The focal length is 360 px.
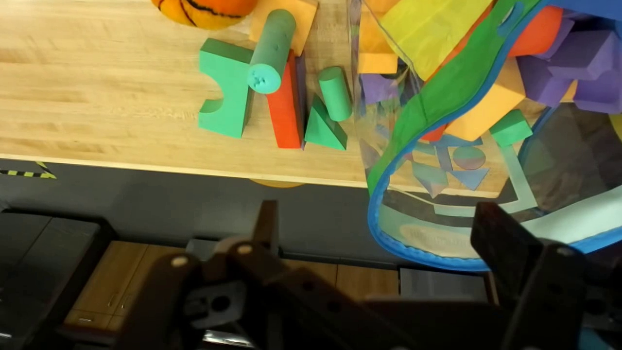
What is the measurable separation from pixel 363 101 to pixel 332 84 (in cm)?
11.7

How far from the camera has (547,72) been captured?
1.139ft

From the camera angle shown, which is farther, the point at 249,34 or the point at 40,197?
the point at 40,197

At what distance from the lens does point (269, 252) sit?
11.3 centimetres

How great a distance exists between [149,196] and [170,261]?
2.654 meters

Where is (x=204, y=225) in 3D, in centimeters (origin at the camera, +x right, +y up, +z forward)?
(-81.1, -38.1, 271.1)

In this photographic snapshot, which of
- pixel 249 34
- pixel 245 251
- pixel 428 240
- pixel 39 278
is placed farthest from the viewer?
pixel 39 278

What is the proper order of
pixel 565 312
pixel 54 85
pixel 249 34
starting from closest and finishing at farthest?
1. pixel 565 312
2. pixel 249 34
3. pixel 54 85

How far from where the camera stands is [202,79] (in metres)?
0.577

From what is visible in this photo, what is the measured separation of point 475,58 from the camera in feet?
0.603

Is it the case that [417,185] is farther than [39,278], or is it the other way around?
[39,278]

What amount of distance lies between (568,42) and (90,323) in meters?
2.978

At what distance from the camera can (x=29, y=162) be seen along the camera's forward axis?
237.7 centimetres

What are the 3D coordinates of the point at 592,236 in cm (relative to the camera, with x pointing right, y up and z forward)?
(25.7, -5.6, 32.6)

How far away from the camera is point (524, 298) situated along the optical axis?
0.287ft

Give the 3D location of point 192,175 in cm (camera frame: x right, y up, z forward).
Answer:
(-76.2, -0.3, 227.9)

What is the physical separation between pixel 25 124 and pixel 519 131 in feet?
2.849

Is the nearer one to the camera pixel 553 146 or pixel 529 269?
pixel 529 269

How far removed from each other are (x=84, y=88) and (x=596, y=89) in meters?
0.729

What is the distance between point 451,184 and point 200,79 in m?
0.414

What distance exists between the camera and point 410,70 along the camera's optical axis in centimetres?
33.9

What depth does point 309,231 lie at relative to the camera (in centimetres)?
258.4

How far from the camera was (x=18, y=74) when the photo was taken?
24.53 inches
